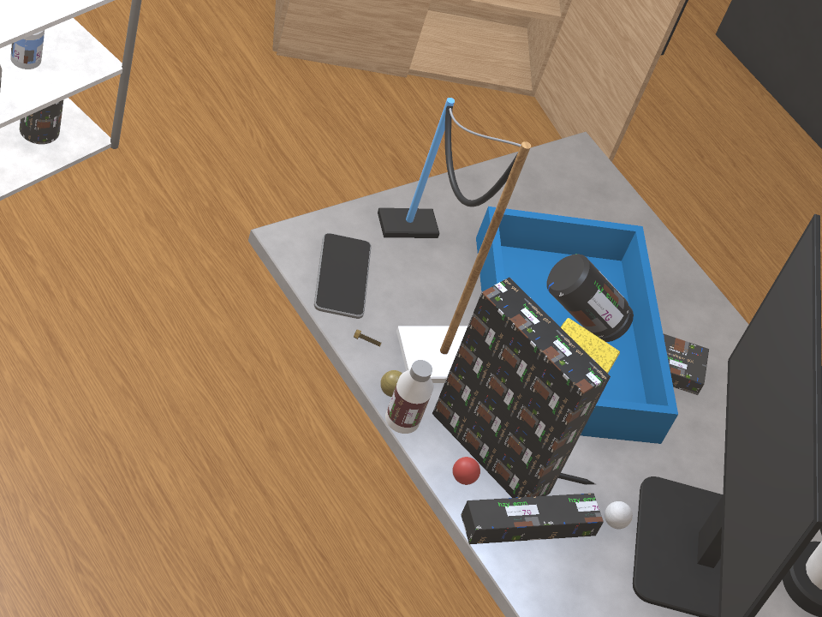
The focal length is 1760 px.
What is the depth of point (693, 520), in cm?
256.4
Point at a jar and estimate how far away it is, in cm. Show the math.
Pixel: (590, 297)
Edges: (557, 263), (623, 333)
Apparent span = √((623 - 557)² + (333 - 263)²) = 96 px
Real span ≈ 15.4 cm
Depth = focal length · real span / apparent span = 1760 · 15.4 / 96 = 282.3 cm
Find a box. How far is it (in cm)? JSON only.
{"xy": [686, 364], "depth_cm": 273.4}
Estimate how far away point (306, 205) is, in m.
3.71
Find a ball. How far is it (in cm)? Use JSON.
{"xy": [466, 470], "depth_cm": 249.1}
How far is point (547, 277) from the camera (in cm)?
282.4
